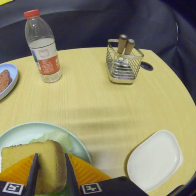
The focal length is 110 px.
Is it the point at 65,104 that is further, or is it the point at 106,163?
the point at 65,104

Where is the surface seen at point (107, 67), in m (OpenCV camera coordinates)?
(0.036, -0.111, 0.358)

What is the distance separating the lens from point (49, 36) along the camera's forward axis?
198 millimetres

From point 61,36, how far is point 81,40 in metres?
0.109

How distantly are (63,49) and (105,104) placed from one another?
0.450 meters

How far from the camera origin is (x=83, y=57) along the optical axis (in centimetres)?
40.4

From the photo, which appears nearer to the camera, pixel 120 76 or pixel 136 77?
pixel 120 76

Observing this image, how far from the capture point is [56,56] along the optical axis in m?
0.251

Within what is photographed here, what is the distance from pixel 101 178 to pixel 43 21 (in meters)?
0.303

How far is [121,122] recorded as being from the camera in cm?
24.7

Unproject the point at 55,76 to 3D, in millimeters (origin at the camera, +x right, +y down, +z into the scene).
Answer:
(-112, -68, 288)

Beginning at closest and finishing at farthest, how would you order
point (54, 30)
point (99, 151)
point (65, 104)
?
point (99, 151) → point (65, 104) → point (54, 30)

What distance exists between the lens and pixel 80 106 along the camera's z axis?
262mm

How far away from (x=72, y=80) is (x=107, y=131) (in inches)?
7.27

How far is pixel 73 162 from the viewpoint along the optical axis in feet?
0.359

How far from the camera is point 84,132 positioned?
221 millimetres

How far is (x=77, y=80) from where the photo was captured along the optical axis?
318 millimetres

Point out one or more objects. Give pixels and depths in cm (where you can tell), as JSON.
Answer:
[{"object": "bread", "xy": [50, 165], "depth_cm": 10.4}, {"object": "plate", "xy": [11, 135], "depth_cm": 16.4}, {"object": "emptied tray", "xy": [154, 160]}]
